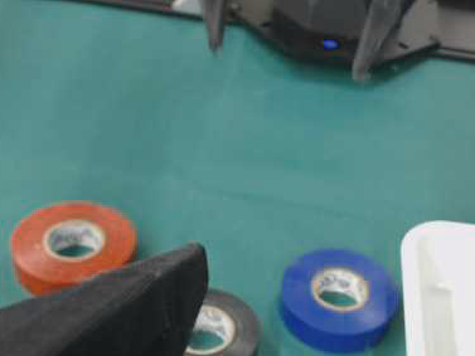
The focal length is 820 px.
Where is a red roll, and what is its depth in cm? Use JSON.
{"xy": [68, 242], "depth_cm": 49.5}
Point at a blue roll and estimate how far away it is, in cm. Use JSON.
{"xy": [337, 294], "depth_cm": 50.8}
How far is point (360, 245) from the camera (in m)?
0.552
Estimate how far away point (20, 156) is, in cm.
55.8
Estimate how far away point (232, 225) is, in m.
0.544
